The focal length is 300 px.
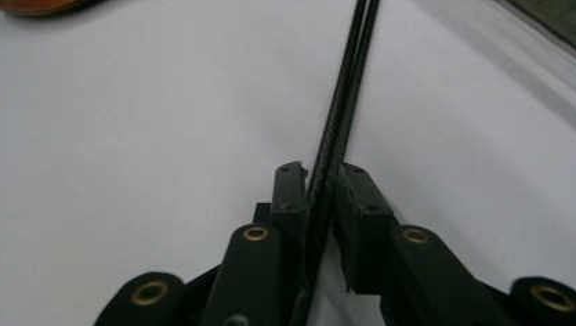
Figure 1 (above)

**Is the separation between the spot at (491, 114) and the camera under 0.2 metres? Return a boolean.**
true

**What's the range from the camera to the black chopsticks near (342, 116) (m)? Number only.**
0.125

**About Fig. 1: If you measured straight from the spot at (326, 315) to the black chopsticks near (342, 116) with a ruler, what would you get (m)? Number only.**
0.075

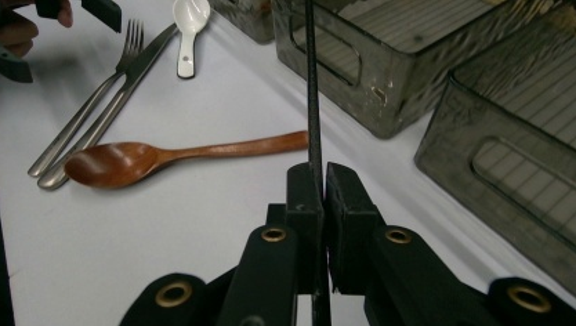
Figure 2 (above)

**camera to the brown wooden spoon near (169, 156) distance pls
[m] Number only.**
0.225

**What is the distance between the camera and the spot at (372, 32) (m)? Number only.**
0.320

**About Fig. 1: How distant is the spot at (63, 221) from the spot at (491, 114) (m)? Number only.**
0.174

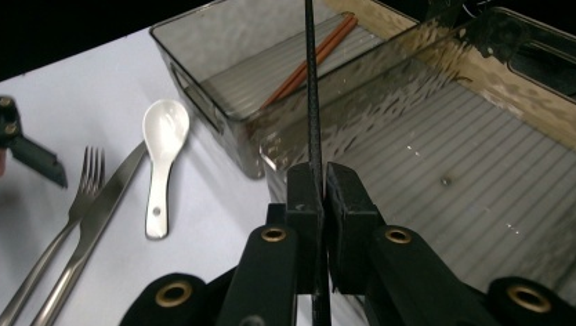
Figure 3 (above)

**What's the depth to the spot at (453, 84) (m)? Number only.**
0.316

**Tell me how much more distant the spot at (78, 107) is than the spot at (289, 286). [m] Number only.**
0.275

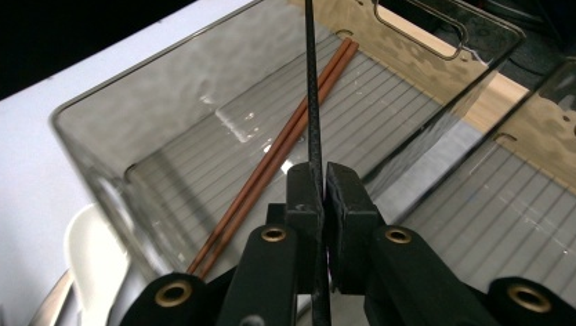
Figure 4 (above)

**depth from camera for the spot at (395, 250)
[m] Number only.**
0.063

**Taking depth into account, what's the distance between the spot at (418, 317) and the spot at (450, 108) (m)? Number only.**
0.152

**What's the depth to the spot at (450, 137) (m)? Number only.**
0.239

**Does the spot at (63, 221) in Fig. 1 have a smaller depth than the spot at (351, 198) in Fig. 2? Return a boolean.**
false

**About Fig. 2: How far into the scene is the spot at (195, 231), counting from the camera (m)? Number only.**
0.200

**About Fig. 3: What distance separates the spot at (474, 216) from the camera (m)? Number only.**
0.231

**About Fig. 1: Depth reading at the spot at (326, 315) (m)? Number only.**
0.086

